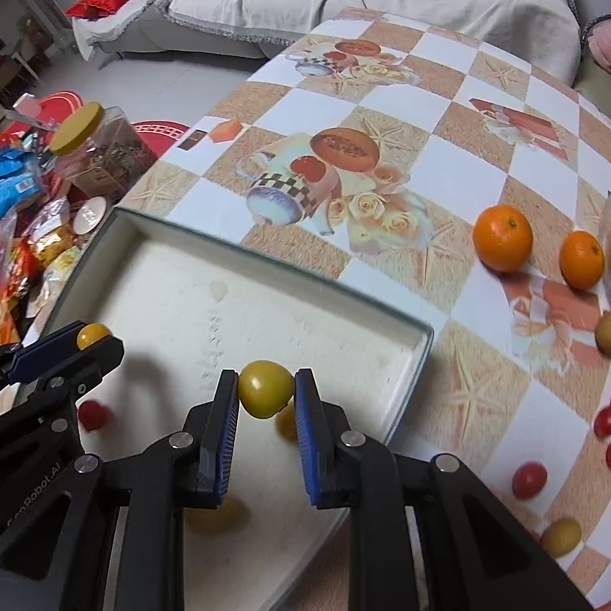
<question>Is the 1 centimeter finger gap wide enough to fit the yellow-green fruit seen at (265, 382)? Write 1 for yes and 0 for no.</question>
<answer>0</answer>
<question>Look at the yellow cherry tomato seen at (91, 333): is the yellow-green fruit seen at (265, 382) to its left or its right in the photo?</question>
<answer>right</answer>
